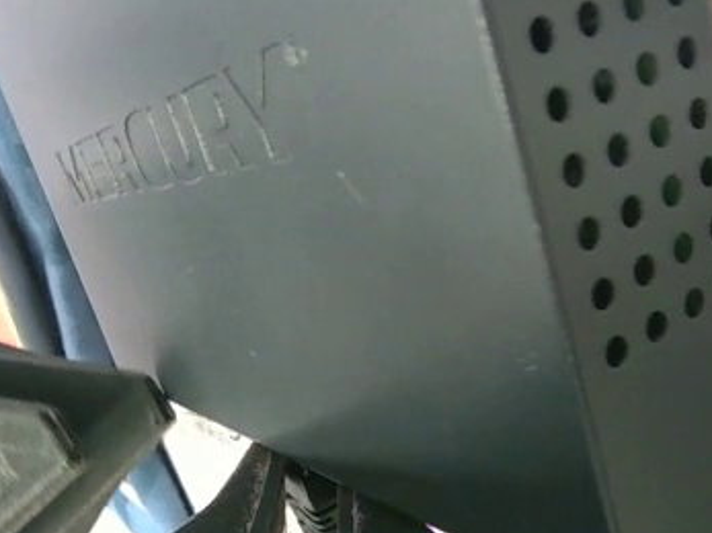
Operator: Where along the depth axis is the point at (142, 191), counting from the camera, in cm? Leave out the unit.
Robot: 13
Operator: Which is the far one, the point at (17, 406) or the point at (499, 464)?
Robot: point at (17, 406)
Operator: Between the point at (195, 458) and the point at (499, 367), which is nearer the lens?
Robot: point at (499, 367)
